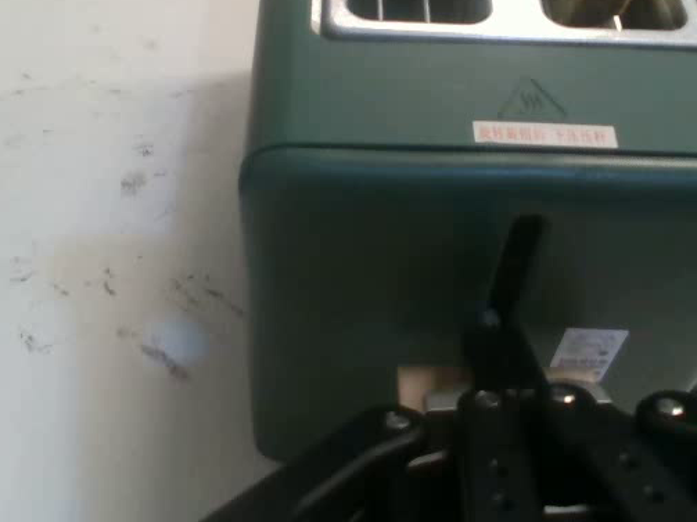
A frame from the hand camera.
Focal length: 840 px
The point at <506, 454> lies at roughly 11.9cm from the camera.
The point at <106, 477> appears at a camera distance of 28.9cm.
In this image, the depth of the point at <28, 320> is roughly 32.4cm.
